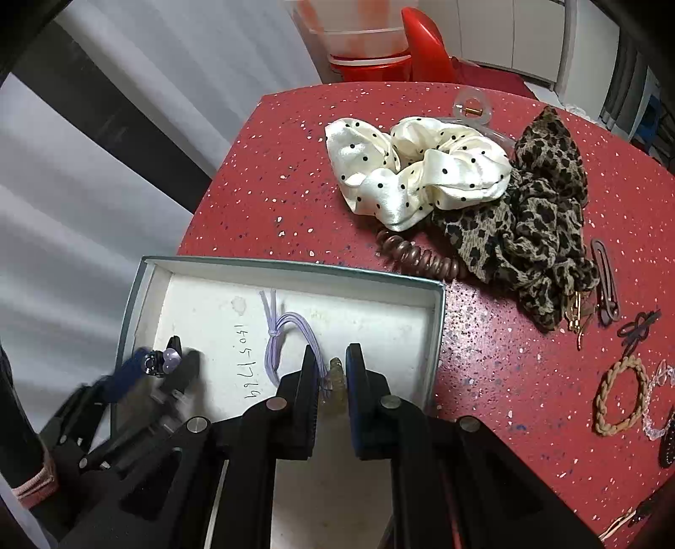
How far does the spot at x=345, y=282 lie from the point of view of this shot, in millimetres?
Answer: about 119 millimetres
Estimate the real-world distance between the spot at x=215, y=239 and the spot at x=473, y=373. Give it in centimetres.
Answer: about 20.3 centimetres
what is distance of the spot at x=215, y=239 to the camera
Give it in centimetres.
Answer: about 19.5 centimetres
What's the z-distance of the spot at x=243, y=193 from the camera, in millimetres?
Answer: about 203 millimetres
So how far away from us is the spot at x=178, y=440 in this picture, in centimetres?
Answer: about 5.4 centimetres
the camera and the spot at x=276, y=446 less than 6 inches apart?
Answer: yes
